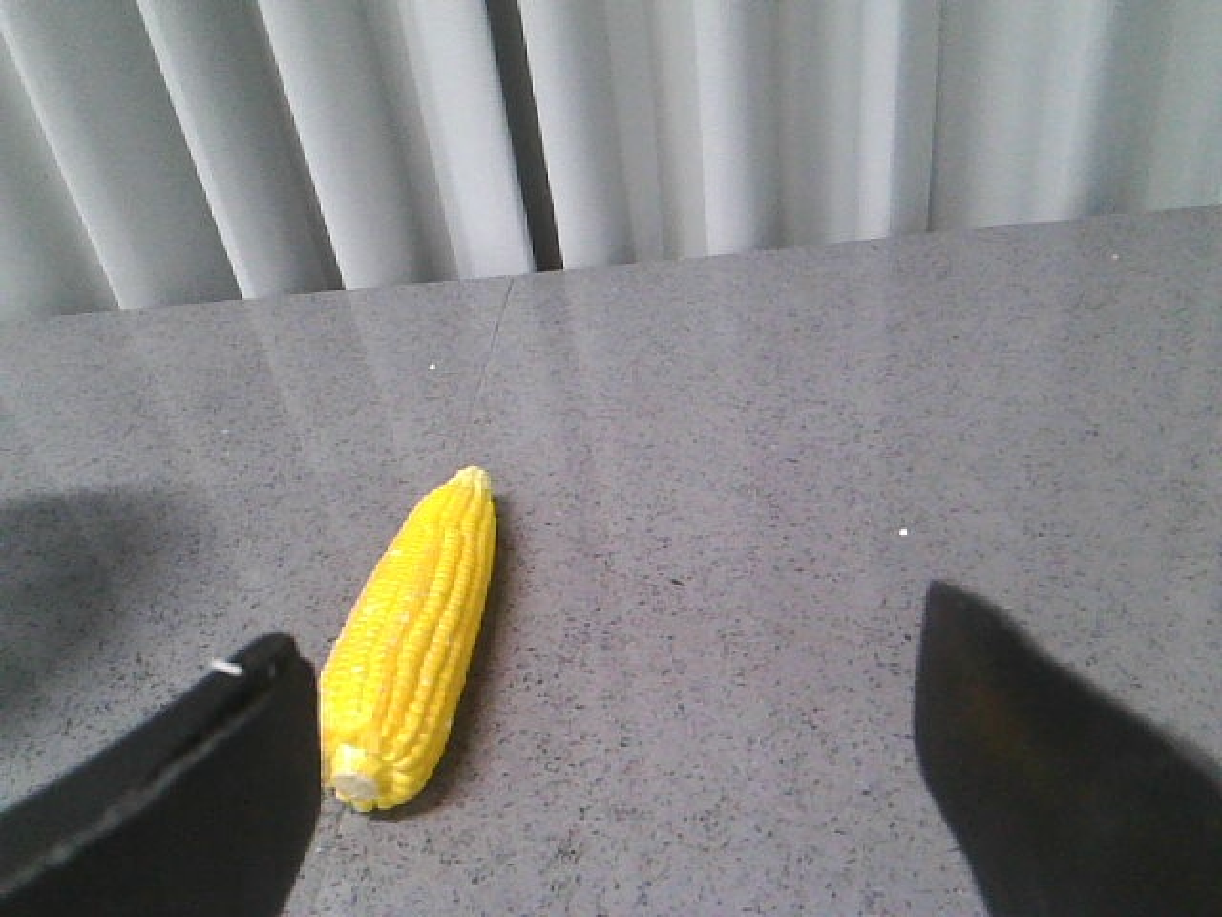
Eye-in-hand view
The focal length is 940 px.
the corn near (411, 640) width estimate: 5.0 centimetres
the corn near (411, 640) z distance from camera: 34.8 centimetres
